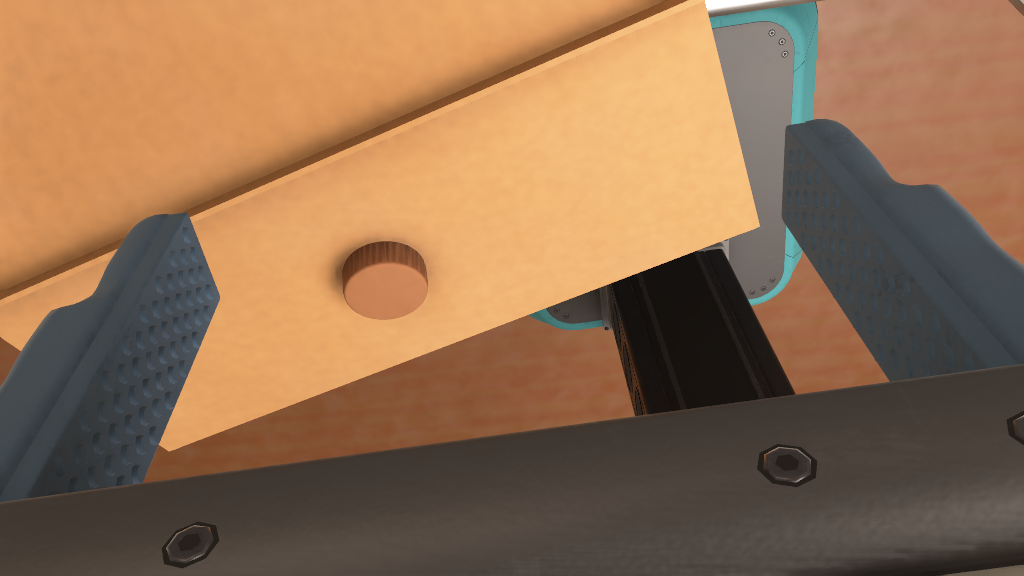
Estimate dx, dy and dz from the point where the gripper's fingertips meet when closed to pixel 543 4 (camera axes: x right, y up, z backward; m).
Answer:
(0.014, 0.073, -0.099)

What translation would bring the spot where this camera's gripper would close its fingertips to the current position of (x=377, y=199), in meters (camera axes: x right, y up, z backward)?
(-0.043, 0.017, -0.136)

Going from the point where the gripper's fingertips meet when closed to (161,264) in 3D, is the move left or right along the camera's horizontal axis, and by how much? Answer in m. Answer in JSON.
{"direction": "left", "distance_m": 0.055}

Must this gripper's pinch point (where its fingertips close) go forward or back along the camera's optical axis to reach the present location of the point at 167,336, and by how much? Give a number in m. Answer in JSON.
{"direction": "back", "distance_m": 0.021}

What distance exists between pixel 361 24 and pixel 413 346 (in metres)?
0.143

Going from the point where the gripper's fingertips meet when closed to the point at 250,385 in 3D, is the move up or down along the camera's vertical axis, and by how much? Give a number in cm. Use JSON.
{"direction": "down", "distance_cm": 5.6}

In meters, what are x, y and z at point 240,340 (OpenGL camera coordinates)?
(-0.108, -0.021, -0.341)

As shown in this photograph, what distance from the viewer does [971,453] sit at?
0.227 feet

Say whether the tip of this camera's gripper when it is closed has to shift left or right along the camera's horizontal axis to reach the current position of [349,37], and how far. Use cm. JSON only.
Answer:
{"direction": "left", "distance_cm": 4.7}

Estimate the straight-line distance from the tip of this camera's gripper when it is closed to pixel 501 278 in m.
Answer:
0.176

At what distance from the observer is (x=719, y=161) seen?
1.020 feet

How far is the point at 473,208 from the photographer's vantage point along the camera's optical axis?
0.309 meters

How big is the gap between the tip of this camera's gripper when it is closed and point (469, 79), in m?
0.120

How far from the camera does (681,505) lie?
6.9cm

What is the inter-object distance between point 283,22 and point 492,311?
14.1 cm

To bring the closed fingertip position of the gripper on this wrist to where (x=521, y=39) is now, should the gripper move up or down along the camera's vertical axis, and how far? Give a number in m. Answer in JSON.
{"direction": "up", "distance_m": 0.063}

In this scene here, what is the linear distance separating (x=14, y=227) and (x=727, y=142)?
25.1 cm

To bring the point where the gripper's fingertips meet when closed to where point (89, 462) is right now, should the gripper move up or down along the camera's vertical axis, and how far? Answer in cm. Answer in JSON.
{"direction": "down", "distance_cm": 3.7}

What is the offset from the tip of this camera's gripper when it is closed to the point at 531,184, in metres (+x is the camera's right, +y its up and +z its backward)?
(0.011, 0.023, -0.142)

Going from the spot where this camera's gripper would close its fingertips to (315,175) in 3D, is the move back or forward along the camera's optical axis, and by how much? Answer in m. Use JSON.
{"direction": "forward", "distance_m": 0.124}
